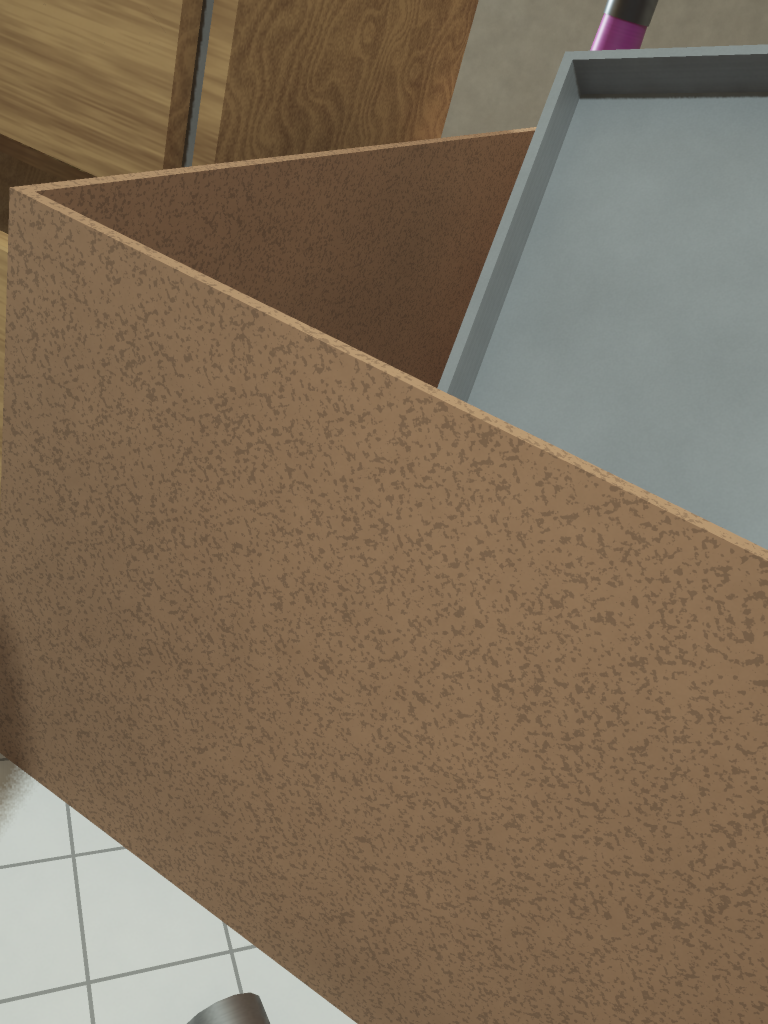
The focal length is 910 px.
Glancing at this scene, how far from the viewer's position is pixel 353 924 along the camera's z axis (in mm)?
286

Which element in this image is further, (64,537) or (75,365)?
(64,537)

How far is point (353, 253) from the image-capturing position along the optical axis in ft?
1.349

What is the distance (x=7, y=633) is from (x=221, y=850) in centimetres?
10.6

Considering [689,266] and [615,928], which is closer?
[615,928]

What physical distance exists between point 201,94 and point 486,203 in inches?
8.17

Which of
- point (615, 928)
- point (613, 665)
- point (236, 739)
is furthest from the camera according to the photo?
point (236, 739)

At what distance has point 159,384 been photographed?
0.784ft

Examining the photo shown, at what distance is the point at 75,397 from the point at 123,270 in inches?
1.75

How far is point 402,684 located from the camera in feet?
0.777

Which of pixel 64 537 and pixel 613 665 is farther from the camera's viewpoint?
pixel 64 537

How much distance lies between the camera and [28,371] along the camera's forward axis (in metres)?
0.263

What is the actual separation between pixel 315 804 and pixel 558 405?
5.71 inches

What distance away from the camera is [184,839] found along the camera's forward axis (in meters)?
0.315

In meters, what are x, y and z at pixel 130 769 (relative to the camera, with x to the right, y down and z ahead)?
(-0.087, 0.089, 0.315)

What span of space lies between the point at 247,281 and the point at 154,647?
0.482 ft

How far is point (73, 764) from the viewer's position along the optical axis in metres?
0.332

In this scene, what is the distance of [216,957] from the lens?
0.311m

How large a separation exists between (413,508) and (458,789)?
80 mm

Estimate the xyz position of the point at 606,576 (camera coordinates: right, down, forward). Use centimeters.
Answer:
(4.8, 1.4, 19.6)

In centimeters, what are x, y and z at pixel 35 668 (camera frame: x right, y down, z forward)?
(-12.2, 5.5, 32.0)

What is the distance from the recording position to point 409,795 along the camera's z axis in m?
0.251

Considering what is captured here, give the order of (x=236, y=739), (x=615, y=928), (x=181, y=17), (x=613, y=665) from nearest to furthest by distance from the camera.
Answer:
(x=613, y=665), (x=615, y=928), (x=236, y=739), (x=181, y=17)
